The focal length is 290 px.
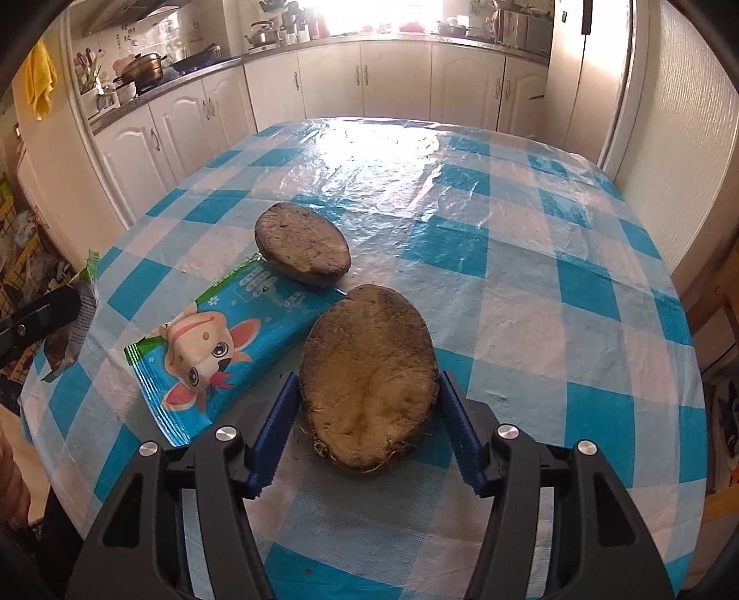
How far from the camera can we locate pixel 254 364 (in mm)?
123

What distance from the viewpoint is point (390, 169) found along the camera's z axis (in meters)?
0.268

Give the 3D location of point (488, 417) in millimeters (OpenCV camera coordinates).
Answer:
(40, 38, 86)

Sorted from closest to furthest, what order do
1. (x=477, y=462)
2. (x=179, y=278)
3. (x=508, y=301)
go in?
(x=477, y=462)
(x=508, y=301)
(x=179, y=278)

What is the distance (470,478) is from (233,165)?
1.296 feet

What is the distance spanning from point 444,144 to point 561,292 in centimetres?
25.7

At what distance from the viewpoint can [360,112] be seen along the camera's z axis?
58.52 inches

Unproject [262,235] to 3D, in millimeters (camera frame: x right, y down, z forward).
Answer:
(-64, -41, 153)

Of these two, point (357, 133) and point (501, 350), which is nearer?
point (501, 350)

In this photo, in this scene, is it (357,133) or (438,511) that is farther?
(357,133)

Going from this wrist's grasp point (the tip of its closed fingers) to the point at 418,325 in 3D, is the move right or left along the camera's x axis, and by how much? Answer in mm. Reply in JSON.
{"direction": "right", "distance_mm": 20}

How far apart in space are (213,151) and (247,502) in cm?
190.5

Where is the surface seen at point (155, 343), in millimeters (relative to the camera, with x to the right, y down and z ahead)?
(-125, 22, 129)

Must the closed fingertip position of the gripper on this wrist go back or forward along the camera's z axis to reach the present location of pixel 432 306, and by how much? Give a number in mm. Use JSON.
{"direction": "forward", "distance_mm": 29}

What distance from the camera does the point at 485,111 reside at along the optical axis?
4.174 ft

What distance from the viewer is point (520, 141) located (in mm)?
334

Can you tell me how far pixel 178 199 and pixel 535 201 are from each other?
1.306 ft

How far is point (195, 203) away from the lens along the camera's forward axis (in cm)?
25.3

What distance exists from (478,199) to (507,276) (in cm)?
9.7

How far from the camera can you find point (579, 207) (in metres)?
0.234

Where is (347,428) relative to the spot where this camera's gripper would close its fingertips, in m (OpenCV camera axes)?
(-0.011, 0.011, -0.027)

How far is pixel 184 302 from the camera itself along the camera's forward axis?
0.541 ft

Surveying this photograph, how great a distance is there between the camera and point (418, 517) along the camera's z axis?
91mm

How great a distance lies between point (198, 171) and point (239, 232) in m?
0.217

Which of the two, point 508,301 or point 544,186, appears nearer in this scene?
point 508,301

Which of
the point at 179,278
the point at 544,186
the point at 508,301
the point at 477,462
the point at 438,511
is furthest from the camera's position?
the point at 544,186

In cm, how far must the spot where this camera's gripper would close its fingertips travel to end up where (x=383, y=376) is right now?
1.6
